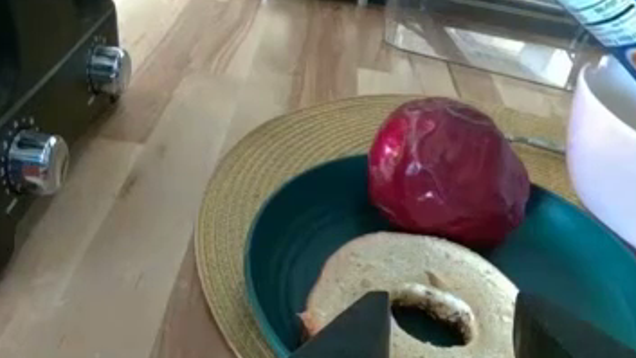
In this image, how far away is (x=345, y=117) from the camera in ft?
1.442

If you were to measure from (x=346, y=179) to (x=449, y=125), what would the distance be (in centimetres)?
6.5

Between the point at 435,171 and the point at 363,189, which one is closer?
the point at 435,171

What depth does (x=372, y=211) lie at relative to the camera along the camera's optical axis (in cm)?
32.3

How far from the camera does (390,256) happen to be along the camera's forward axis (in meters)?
0.270

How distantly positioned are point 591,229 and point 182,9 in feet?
1.429

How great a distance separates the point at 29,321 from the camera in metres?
0.256

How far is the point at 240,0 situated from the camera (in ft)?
2.070

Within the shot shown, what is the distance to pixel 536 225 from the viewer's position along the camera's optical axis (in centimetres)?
32.2

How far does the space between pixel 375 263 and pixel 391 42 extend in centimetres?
37.8

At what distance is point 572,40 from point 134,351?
55.9 centimetres

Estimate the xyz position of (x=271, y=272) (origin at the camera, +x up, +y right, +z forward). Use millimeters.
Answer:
(-42, -20, 265)

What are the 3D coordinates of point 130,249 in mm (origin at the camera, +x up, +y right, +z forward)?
(-35, -90, 299)

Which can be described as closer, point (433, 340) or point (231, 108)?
point (433, 340)

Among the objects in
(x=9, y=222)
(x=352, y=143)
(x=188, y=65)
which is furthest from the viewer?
(x=188, y=65)

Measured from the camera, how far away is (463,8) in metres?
0.603

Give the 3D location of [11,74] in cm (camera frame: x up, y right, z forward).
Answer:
(4.2, -12.4, 26.3)

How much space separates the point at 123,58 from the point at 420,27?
13.13 inches

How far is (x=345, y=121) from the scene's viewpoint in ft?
1.425

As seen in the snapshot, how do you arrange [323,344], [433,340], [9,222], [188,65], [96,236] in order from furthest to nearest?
[188,65] > [96,236] > [9,222] > [433,340] > [323,344]

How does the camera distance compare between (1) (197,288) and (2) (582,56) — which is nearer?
(1) (197,288)

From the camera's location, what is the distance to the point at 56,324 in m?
0.256

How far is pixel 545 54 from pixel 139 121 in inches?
16.67
